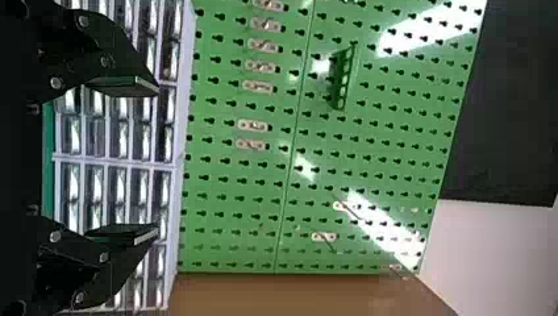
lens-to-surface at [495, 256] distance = 5 ft.
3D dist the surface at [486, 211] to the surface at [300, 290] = 4 ft.
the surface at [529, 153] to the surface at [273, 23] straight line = 6 ft.
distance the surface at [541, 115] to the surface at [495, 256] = 3 ft.
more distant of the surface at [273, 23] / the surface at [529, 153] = The surface at [529, 153].
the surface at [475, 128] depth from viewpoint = 5 ft.
